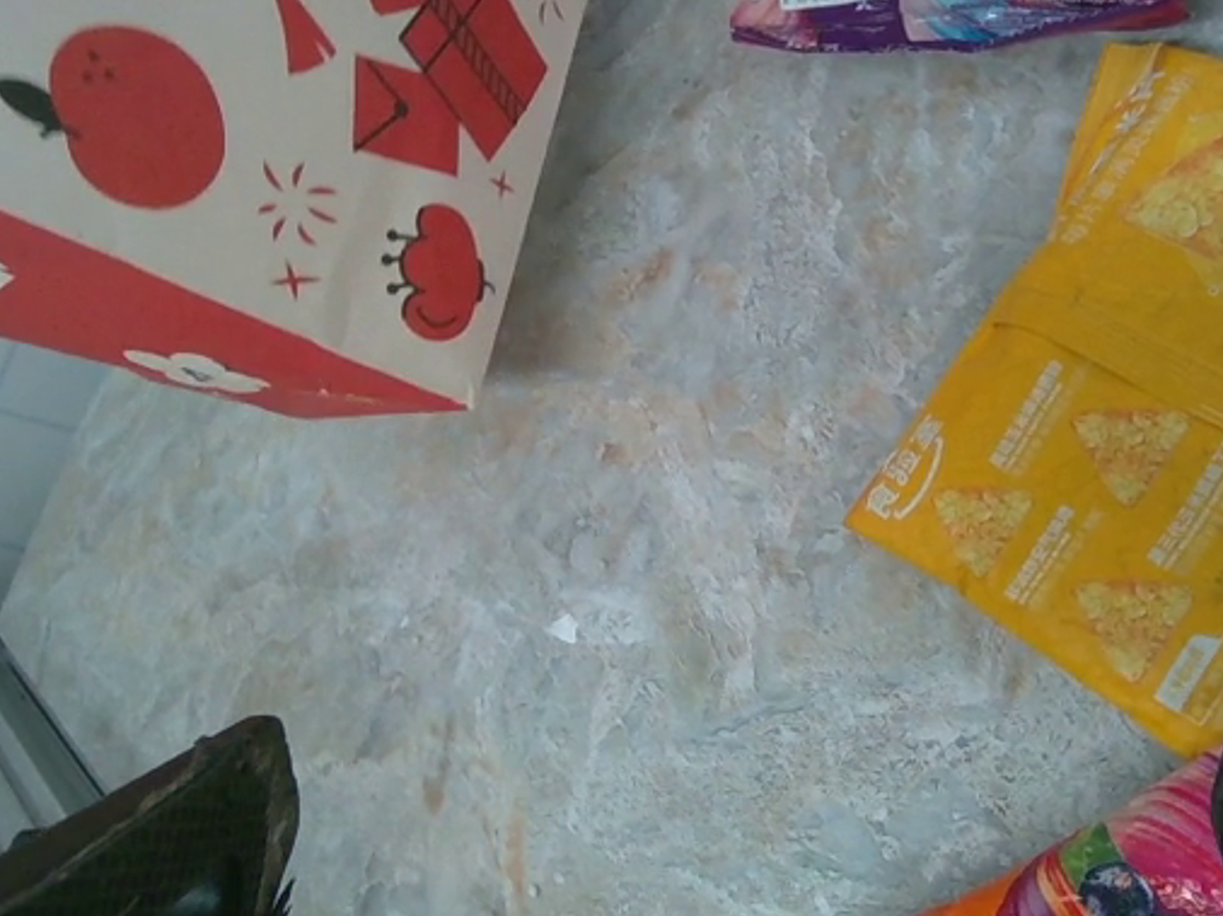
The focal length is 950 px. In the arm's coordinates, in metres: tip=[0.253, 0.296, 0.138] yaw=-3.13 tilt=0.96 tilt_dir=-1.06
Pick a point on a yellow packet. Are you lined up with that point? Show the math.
Yellow packet: pixel (1175, 564)
Where the gripper would land, going straight down: (1107, 768)
Error right in the picture ≈ 0.023 m
Error up in the picture ≈ 0.037 m
Picture right, in the arm's axes = (cos(yaw), sin(yaw)) = (cos(-3.13), sin(-3.13)) = (-1.000, -0.012)
Picture up, in the arm's axes = (-sin(yaw), cos(yaw)) = (0.012, -1.000)
Move = error right · picture right + error up · picture up = 0.023 · (-1.000, -0.012) + 0.037 · (0.012, -1.000) = (-0.023, -0.037) m
Target = tip + move = (0.253, 0.296) + (-0.023, -0.037) = (0.230, 0.259) m
Length of the move = √((-0.023)² + (-0.037)²) = 0.044 m
Lined up (within 0.02 m)? 0.044 ≥ 0.02, so no
